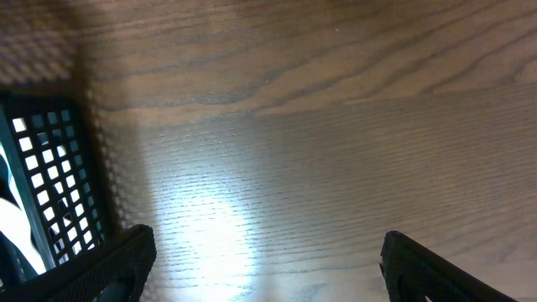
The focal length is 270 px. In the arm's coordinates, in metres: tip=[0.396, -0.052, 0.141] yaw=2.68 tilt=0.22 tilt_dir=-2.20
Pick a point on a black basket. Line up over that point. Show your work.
Black basket: at (45, 141)
Going straight down, the gripper lands at: (260, 152)
Offset right in the picture ≈ -0.148 m
Offset up in the picture ≈ 0.020 m
Picture right, in the arm's axes = (cos(yaw), sin(yaw)) = (cos(2.68), sin(2.68)) = (-0.895, 0.445)
Picture up, in the arm's axes = (-sin(yaw), cos(yaw)) = (-0.445, -0.895)
Move = offset right × picture right + offset up × picture up = -0.148 × (-0.895, 0.445) + 0.020 × (-0.445, -0.895) = (0.124, -0.084) m
New position = tip + move = (0.396, -0.052) + (0.124, -0.084) = (0.520, -0.136) m
Distance to move = √(0.124² + (-0.084)²) = 0.150 m
Lined up before the move (within 0.02 m)? 0.150 ≥ 0.02, so no
